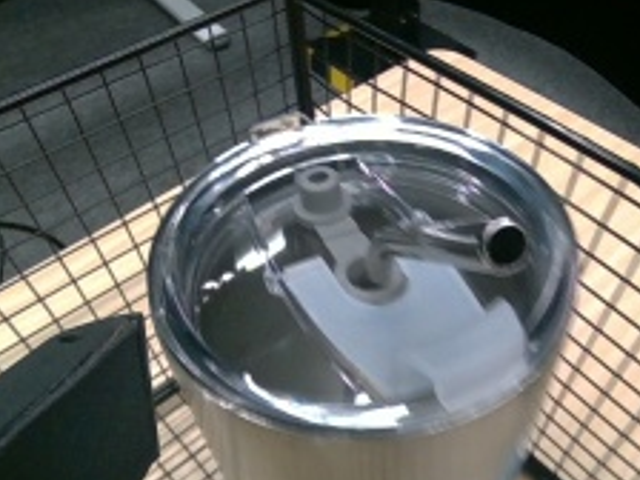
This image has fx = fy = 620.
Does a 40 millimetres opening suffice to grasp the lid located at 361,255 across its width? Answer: Nope.
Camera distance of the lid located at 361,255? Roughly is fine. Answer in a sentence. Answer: The distance between the lens and the lid located at 361,255 is 126 millimetres.
